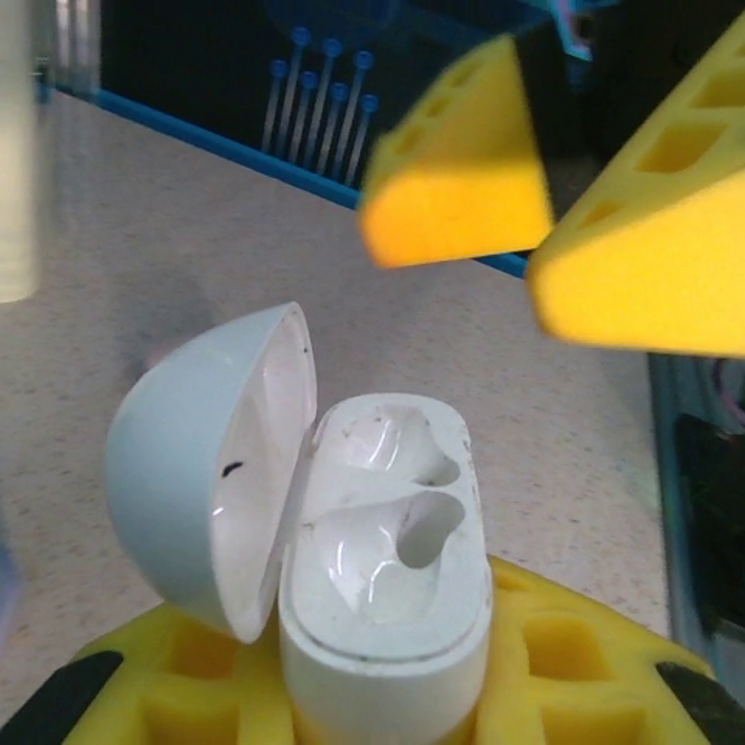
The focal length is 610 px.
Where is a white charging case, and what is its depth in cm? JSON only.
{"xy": [242, 503], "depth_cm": 5.8}
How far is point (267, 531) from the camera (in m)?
0.062
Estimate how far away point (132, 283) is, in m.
0.437
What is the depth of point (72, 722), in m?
0.054
